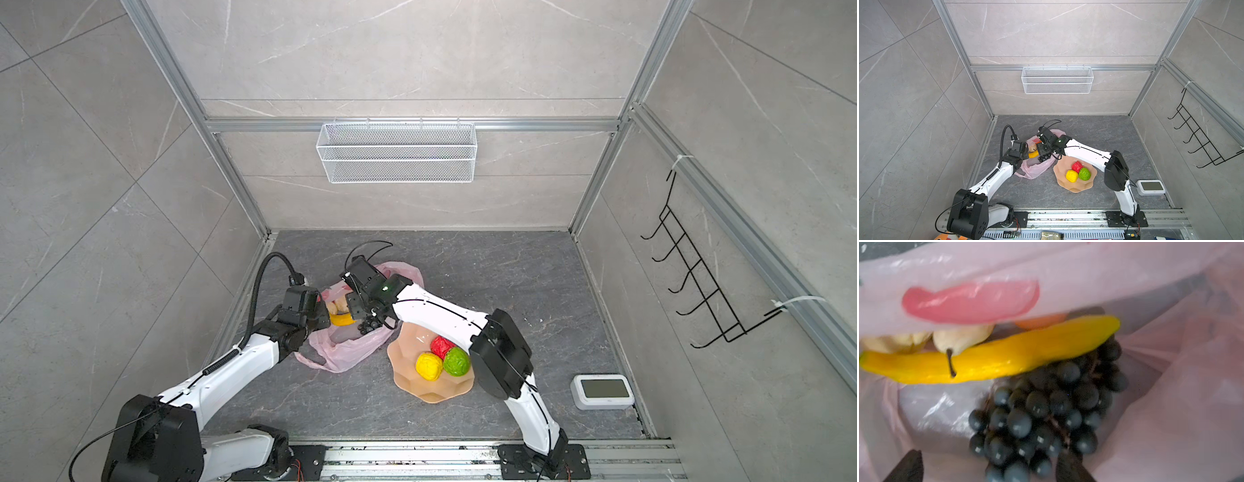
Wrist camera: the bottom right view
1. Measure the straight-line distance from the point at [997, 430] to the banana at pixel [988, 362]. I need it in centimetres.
It comes to 5.2 cm.
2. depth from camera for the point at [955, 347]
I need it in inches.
Somewhere near 6.4 in.
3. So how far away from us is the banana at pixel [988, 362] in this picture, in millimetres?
183 mm or so.
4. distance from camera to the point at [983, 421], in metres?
Close to 0.200 m.
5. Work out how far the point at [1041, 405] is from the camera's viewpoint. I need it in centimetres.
17.2 cm or so.
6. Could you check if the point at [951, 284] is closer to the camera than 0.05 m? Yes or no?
No
